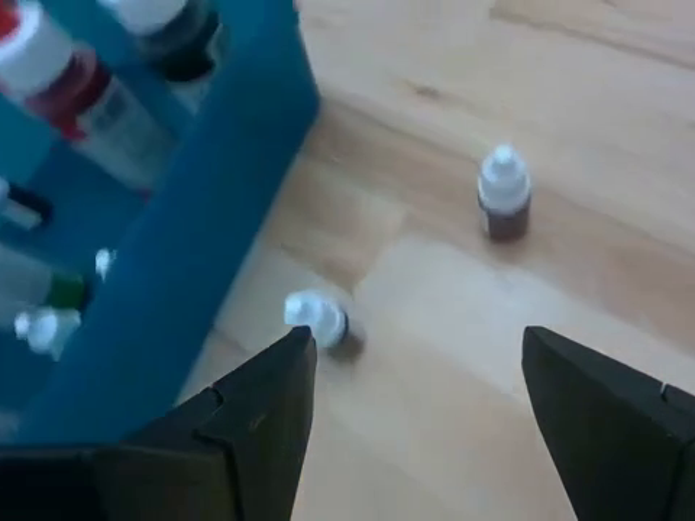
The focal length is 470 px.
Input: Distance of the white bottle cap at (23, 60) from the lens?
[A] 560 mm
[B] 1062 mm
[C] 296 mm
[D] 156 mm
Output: D
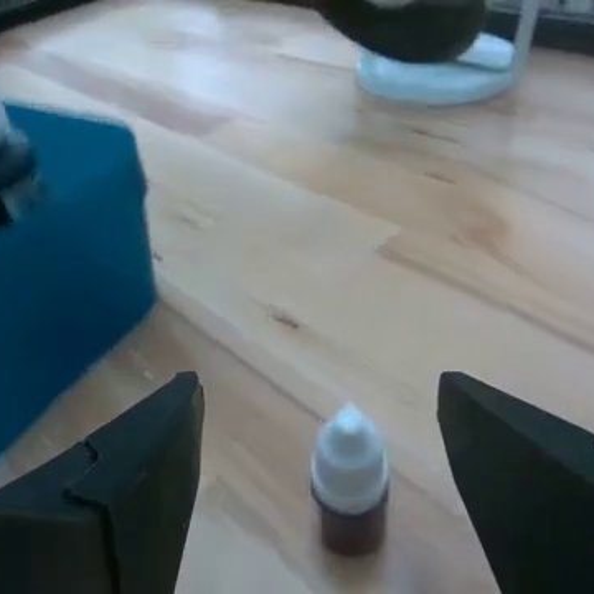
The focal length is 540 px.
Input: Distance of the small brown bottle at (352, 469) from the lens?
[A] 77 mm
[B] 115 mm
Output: B
